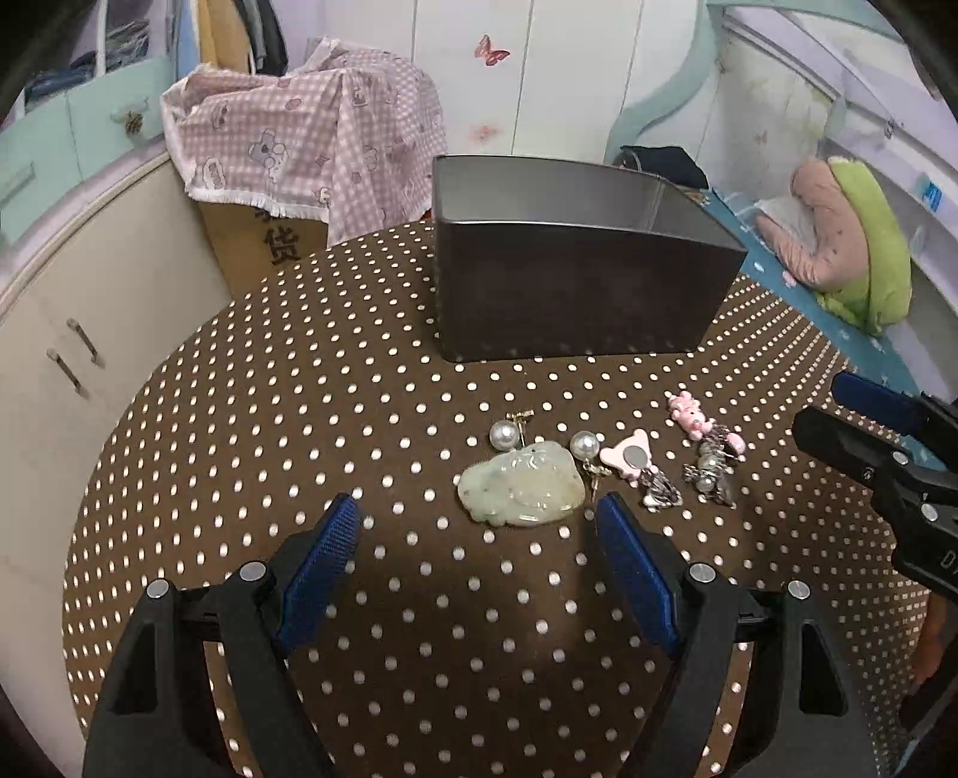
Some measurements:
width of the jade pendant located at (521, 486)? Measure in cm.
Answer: 2.8 cm.
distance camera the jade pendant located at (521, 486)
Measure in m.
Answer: 0.122 m.
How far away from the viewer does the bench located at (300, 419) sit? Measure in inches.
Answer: 5.6 in.
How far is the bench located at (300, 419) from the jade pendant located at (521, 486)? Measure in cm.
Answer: 9.5 cm.
